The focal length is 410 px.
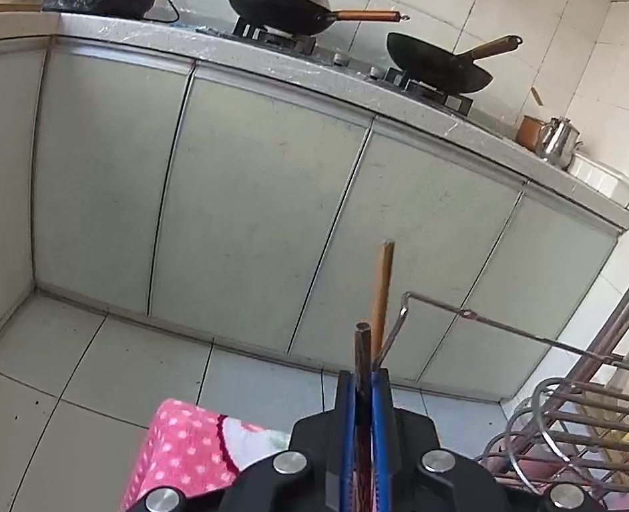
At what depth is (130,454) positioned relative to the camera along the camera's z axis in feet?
2.461

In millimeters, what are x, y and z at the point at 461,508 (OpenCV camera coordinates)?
(25, 45, 60)

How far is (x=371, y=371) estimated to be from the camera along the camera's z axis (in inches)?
4.66

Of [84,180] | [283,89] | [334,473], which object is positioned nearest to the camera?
[334,473]

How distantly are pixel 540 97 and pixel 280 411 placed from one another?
1290 mm

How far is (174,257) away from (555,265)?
997mm

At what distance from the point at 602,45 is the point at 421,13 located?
2.365ft

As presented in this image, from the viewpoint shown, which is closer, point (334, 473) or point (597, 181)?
point (334, 473)

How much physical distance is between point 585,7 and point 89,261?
1.870 meters

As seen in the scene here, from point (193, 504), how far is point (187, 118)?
2.810 feet

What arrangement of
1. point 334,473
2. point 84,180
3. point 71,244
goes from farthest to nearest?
point 71,244
point 84,180
point 334,473

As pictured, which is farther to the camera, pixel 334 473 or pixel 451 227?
pixel 451 227

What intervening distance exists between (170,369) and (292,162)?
23.88 inches

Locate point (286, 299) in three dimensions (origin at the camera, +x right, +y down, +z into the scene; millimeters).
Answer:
(-70, 107, 1030)

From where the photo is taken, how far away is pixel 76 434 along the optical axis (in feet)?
2.410

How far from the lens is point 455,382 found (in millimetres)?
1189

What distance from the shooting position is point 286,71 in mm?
768

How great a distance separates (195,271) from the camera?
0.991 m

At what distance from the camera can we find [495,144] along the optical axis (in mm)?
828

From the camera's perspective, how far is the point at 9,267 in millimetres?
852

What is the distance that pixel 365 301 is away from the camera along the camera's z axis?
1.036 m

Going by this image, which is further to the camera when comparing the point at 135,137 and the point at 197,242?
the point at 197,242

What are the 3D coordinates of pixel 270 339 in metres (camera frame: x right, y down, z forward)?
(-0.122, 0.223, 1.096)
